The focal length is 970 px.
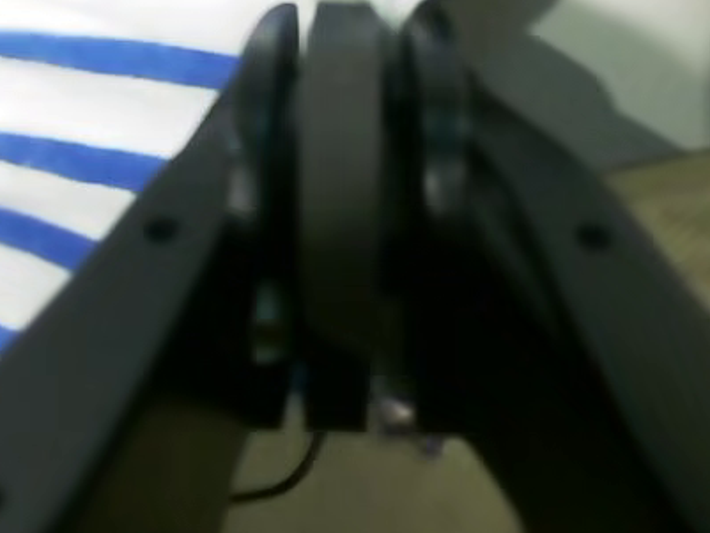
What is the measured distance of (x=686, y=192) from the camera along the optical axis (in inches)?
33.94

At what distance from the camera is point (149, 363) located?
71mm

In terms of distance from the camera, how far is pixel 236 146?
0.303 ft

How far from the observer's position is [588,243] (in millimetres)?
83

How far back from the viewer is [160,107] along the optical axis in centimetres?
14.5

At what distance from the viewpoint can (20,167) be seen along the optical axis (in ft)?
0.511

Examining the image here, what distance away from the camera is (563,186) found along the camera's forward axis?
0.088m

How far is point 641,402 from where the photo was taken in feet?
0.219

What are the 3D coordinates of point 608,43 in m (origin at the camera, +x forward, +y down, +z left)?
(0.124, -0.029, -0.033)

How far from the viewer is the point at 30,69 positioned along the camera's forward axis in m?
0.148

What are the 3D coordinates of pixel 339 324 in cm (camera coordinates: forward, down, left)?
(9.3, 0.5, 0.1)
